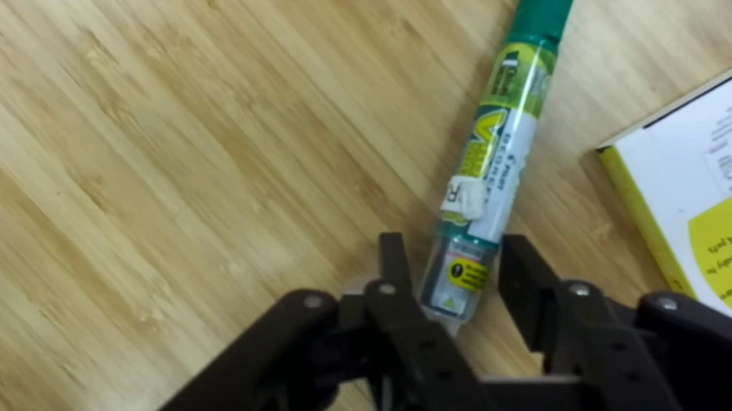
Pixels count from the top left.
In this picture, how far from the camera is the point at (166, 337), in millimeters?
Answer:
175 millimeters.
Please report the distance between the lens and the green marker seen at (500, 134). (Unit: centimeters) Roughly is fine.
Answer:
16 centimeters.
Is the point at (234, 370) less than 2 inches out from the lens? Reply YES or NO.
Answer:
NO.
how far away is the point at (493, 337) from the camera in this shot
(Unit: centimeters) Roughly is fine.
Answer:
18 centimeters.
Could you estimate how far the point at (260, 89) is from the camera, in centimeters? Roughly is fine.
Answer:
18 centimeters.
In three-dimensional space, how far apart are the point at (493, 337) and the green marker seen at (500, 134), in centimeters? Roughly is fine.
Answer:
7 centimeters.
